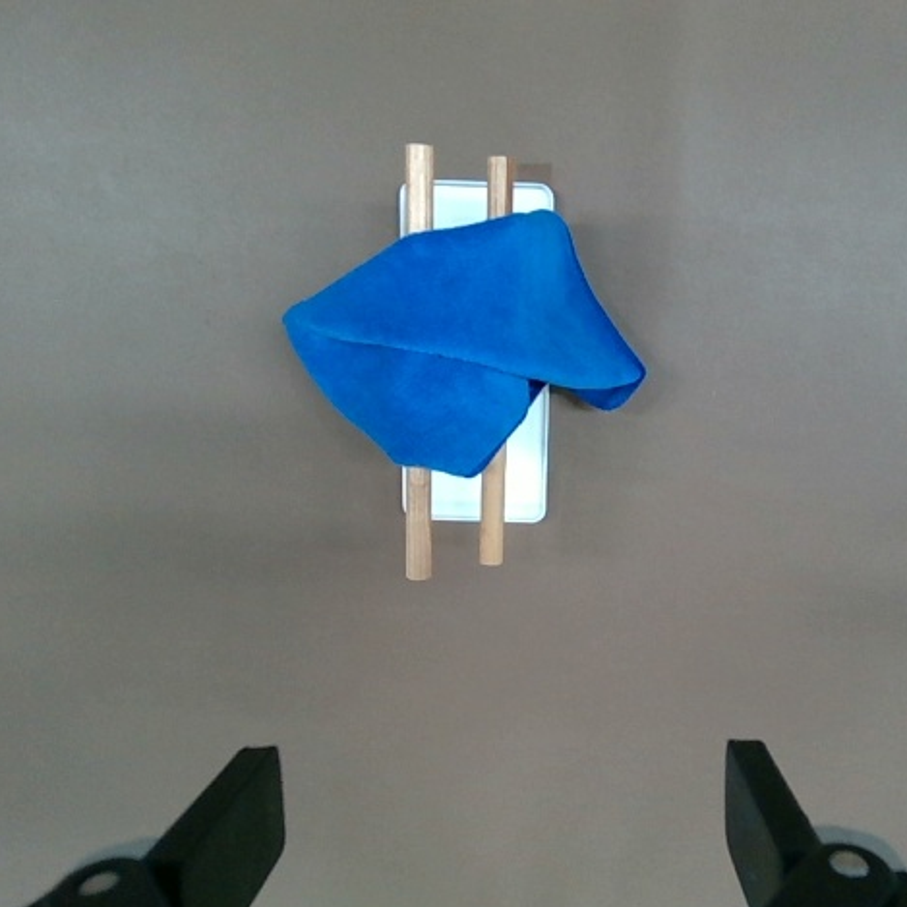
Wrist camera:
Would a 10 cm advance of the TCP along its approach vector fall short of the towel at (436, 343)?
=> yes
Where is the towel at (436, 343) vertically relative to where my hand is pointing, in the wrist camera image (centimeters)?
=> A correction of 11.0 cm up.
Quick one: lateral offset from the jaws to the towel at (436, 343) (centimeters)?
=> Looks like 5.4 cm to the left.
